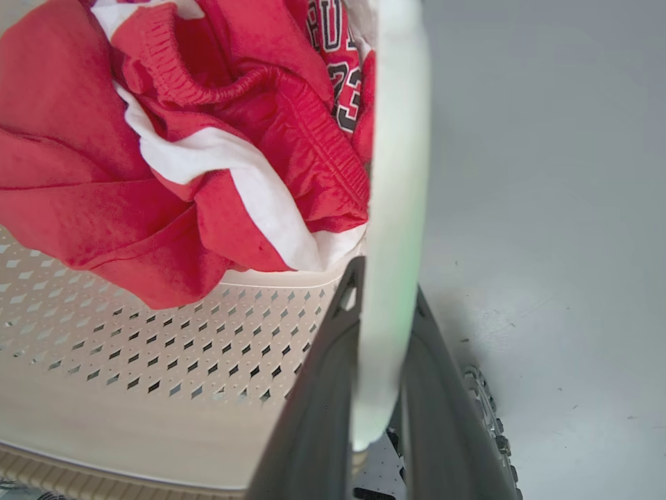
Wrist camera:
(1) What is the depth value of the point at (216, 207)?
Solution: About 7.6 in.
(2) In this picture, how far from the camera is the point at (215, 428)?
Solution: About 7.0 in.
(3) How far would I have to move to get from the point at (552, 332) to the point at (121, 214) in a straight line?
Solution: About 18.7 in.
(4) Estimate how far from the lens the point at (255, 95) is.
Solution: About 7.9 in.
